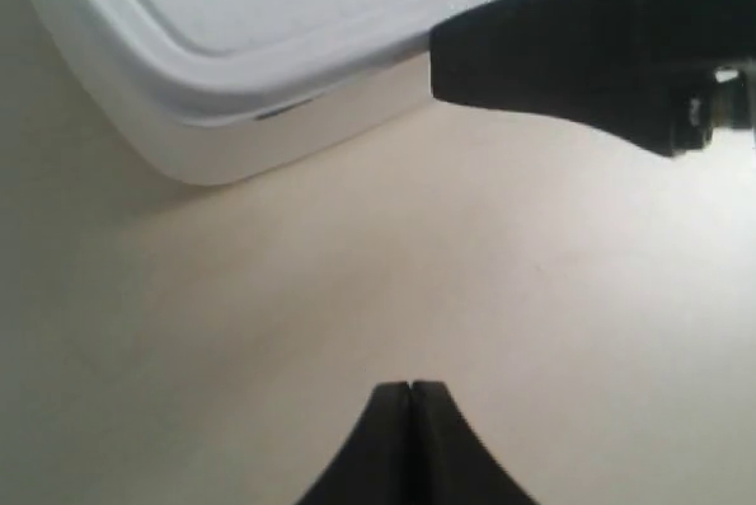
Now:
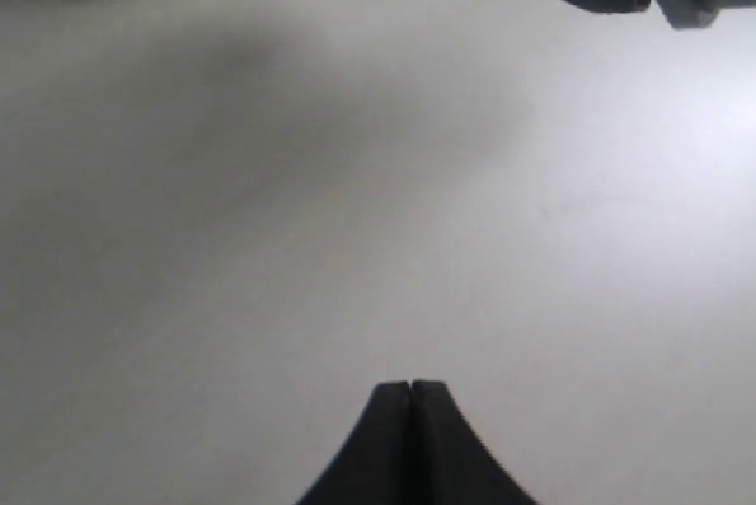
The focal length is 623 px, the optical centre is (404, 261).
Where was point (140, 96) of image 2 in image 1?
[126, 165]
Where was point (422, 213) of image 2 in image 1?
[407, 269]
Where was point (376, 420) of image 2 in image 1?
on the gripper
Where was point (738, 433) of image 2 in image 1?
[746, 490]
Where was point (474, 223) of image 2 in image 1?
[460, 278]
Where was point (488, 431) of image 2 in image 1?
hidden
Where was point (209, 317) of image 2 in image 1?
[188, 381]
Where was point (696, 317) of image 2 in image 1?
[697, 369]
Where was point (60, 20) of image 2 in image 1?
[51, 97]
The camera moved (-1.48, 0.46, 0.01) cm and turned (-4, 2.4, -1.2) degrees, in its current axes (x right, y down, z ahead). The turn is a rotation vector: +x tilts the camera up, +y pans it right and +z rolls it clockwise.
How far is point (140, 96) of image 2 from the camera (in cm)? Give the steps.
Same point in image 1: (126, 165)
Lens distortion: small
Corrected for the turn = (126, 165) rotated by (4, -2.4, 1.2) degrees = (93, 111)
Shift in x = 93 - 140 = -47 px
Pixels from centre = 93 - 404 = -311 px
Depth = (focal length × move right - pixels from centre × move ahead) / shift = (623 × (-1.48) - (-311) × 0.01) / (-47) = (-922.04 - (-3.11)) / (-47) = -918.93 / (-47) = 19.6 cm
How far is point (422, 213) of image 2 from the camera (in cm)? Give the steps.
Same point in image 1: (407, 269)
Lens distortion: small
Corrected for the turn = (407, 269) rotated by (4, -2.4, 1.2) degrees = (381, 225)
Shift in x = 381 - 422 = -41 px
Pixels from centre = 381 - 404 = -23 px
Depth = (focal length × move right - pixels from centre × move ahead) / shift = (623 × (-1.48) - (-23) × 0.01) / (-41) = (-922.04 - (-0.23)) / (-41) = -921.81 / (-41) = 22.5 cm
